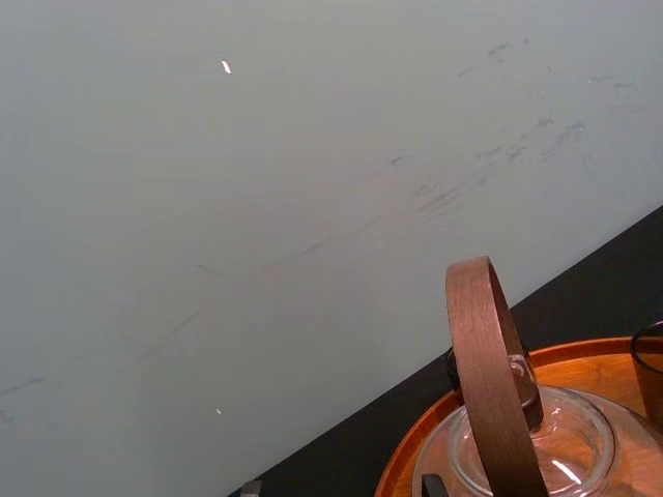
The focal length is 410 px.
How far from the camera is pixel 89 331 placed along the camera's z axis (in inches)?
13.90

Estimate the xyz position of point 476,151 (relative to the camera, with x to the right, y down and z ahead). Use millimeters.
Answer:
(155, -107, 452)

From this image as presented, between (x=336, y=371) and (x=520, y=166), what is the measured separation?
0.315 m

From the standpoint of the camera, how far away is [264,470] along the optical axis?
0.421 m

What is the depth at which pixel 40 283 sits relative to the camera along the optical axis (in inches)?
13.17

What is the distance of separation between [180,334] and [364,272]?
7.28 inches

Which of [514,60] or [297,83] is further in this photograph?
[514,60]

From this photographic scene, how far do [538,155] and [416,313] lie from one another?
0.239 m

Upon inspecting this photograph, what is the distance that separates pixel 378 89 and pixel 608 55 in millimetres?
321

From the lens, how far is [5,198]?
31.6cm

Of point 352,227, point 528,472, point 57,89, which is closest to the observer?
point 528,472

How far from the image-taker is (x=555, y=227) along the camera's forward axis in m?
0.515

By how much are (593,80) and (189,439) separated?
61.2 centimetres

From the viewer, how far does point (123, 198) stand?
34.1 cm

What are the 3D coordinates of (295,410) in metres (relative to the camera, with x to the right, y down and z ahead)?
(-0.041, 0.168, 0.426)

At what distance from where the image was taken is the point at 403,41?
15.40 inches

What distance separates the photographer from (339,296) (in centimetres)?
41.4

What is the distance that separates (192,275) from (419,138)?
10.22 inches

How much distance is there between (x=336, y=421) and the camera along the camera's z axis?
438 millimetres

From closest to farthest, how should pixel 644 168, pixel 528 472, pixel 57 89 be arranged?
1. pixel 528 472
2. pixel 57 89
3. pixel 644 168

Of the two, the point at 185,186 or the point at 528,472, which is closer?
the point at 528,472

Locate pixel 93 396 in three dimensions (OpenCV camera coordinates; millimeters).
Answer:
(-216, 132, 365)

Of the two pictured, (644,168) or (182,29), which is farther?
(644,168)
